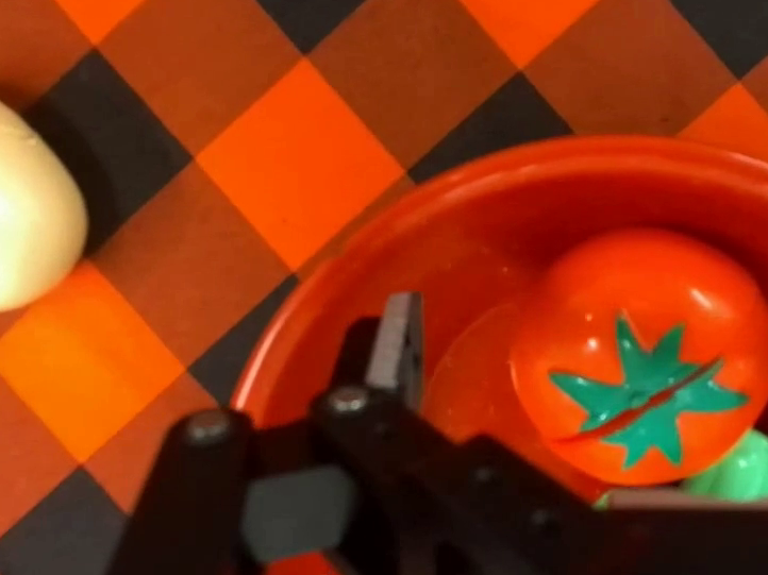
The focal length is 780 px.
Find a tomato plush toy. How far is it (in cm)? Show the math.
Pixel: (643, 352)
Endpoints: (568, 461), (718, 252)
Apparent span = sqrt((718 - 568)^2 + (461 - 252)^2) = 257 px
True span ≈ 5.6 cm
Depth = focal length * true span / apparent span = 780 * 5.6 / 257 = 17.0 cm
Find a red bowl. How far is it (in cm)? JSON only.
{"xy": [472, 233], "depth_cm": 16.7}
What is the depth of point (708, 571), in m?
0.08
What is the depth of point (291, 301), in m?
0.15
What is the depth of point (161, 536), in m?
0.09
